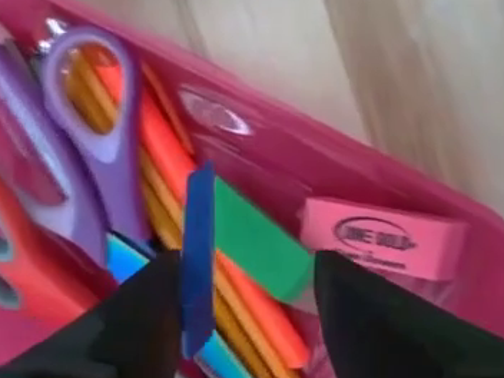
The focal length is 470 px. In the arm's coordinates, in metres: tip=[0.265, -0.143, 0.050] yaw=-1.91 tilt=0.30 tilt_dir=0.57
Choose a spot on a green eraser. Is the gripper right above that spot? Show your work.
Green eraser: pixel (264, 242)
Spot straight below the gripper: (272, 229)
Gap right in the picture ≈ -0.002 m
Gap up in the picture ≈ -0.005 m
Picture right, in the arm's axes = (cos(yaw), sin(yaw)) = (cos(-1.91), sin(-1.91)) = (-0.333, -0.943)
Picture up, in the arm's axes = (-sin(yaw), cos(yaw)) = (0.943, -0.333)
Move = gap right * picture right + gap up * picture up = -0.002 * (-0.333, -0.943) + (-0.005) * (0.943, -0.333) = (-0.004, 0.004) m
New position = tip + move = (0.265, -0.143) + (-0.004, 0.004) = (0.261, -0.139) m
Distance to move = sqrt((-0.004)^2 + 0.004^2) = 0.006 m
Lined up (within 0.02 m)? 0.006 < 0.02, so yes
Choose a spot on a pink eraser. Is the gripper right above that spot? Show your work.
Pink eraser: pixel (378, 234)
Spot straight below the gripper: (272, 229)
Gap right in the picture ≈ 0.034 m
Gap up in the picture ≈ -0.002 m
Picture right, in the arm's axes = (cos(yaw), sin(yaw)) = (cos(-1.91), sin(-1.91)) = (-0.333, -0.943)
Picture up, in the arm's axes = (-sin(yaw), cos(yaw)) = (0.943, -0.333)
Move = gap right * picture right + gap up * picture up = 0.034 * (-0.333, -0.943) + (-0.002) * (0.943, -0.333) = (-0.013, -0.031) m
New position = tip + move = (0.265, -0.143) + (-0.013, -0.031) = (0.252, -0.174) m
Distance to move = sqrt((-0.013)^2 + (-0.031)^2) = 0.034 m
Lined up (within 0.02 m)? 0.034 >= 0.02, so no
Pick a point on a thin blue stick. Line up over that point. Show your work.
Thin blue stick: pixel (199, 252)
Spot straight below the gripper: (272, 229)
Gap right in the picture ≈ -0.010 m
Gap up in the picture ≈ 0.007 m (measured in the arm's xy plane; from this camera angle, the point appears below the landing spot)
Picture right, in the arm's axes = (cos(yaw), sin(yaw)) = (cos(-1.91), sin(-1.91)) = (-0.333, -0.943)
Picture up, in the arm's axes = (-sin(yaw), cos(yaw)) = (0.943, -0.333)
Move = gap right * picture right + gap up * picture up = -0.010 * (-0.333, -0.943) + 0.007 * (0.943, -0.333) = (0.010, 0.007) m
New position = tip + move = (0.265, -0.143) + (0.010, 0.007) = (0.275, -0.136) m
Distance to move = sqrt(0.010^2 + 0.007^2) = 0.012 m
Lined up before moving (within 0.02 m)? 0.012 < 0.02, so yes
